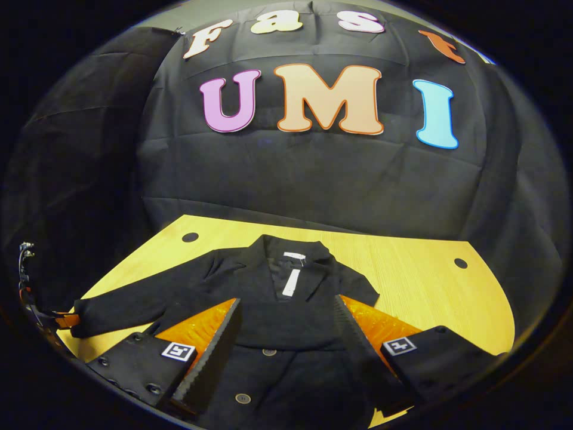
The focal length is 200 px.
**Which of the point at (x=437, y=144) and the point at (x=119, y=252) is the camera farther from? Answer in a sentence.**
Of the two, the point at (x=437, y=144) and the point at (x=119, y=252), the farther is the point at (x=119, y=252).

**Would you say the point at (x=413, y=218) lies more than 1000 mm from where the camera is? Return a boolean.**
False

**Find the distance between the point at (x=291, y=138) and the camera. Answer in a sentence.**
From the viewpoint of this photo, the point at (x=291, y=138) is 661 mm away.

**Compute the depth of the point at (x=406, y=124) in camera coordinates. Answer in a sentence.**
Relative to the camera, the point at (x=406, y=124) sits at a depth of 503 mm.

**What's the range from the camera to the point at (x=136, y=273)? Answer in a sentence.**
The picture puts the point at (x=136, y=273) at a depth of 364 mm.

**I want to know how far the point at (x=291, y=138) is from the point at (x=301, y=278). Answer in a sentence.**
distance from the point at (x=291, y=138) to the point at (x=301, y=278) is roughly 536 mm

